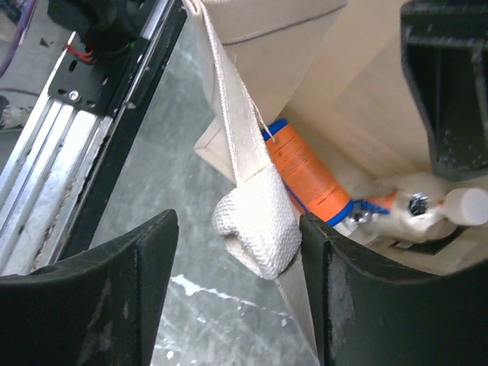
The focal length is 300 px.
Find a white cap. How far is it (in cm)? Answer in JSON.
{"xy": [465, 203], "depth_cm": 24.1}
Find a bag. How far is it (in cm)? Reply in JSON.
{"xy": [356, 95], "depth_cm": 28.7}
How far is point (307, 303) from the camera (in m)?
0.116
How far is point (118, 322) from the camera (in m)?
0.078
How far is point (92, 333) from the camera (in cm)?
6.6
